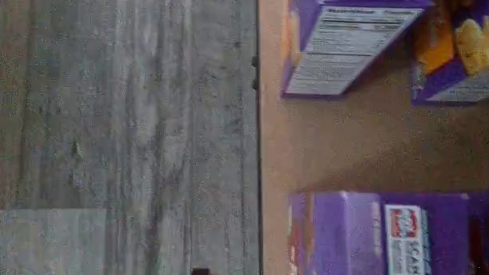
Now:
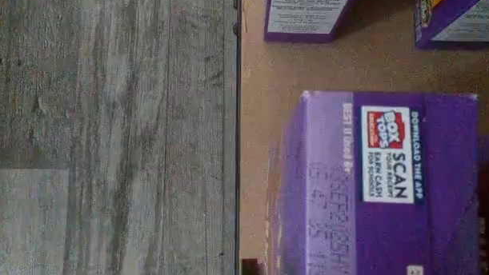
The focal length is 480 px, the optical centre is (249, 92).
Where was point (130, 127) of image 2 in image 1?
[159, 169]
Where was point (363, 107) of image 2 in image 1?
[387, 205]
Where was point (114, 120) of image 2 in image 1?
[145, 162]
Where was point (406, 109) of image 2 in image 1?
[418, 208]
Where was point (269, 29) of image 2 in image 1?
[288, 91]
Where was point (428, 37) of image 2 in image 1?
[423, 97]
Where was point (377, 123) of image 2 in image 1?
[397, 218]
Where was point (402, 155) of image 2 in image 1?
[415, 242]
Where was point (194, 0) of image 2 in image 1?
[214, 53]
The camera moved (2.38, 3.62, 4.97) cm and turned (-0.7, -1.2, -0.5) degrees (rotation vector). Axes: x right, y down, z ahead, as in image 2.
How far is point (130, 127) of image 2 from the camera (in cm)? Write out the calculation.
Same point in image 1: (159, 169)
Lens distortion: small
Without the rotation = (159, 169) rotated by (0.7, 1.2, 0.5) degrees = (169, 162)
Parallax in x = 169 - 130 = 39 px
Pixels from centre = 169 - 249 = -80 px
Depth = (focal length · move right - pixels from centre · move ahead) / parallax = (480 · 2.38 - (-80) · 4.97) / 39 = (1142.4 - (-397.6)) / 39 = 1540 / 39 = 39.5 cm
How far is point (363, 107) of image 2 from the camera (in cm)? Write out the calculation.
Same point in image 1: (387, 205)
Lens distortion: small
Without the rotation = (387, 205) rotated by (0.7, 1.2, 0.5) degrees = (397, 201)
Parallax in y = 201 - 107 = 94 px
Pixels from centre = 201 - 92 = 109 px
Depth = (focal length · move down - pixels from centre · move ahead) / parallax = (480 · 3.62 - 109 · 4.97) / 94 = (1737.6 - 541.73) / 94 = 1195.87 / 94 = 12.7 cm
